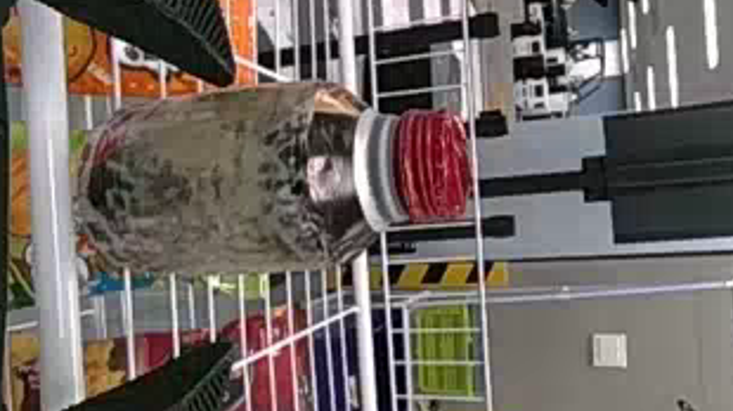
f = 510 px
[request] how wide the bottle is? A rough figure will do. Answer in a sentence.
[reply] From the image, the width of the bottle is estimated at 62 millimetres.
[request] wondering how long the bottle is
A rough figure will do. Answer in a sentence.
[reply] The actual length of the bottle is close to 131 millimetres.
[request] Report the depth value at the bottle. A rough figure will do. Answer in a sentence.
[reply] In this image, the depth of the bottle is roughly 156 millimetres.
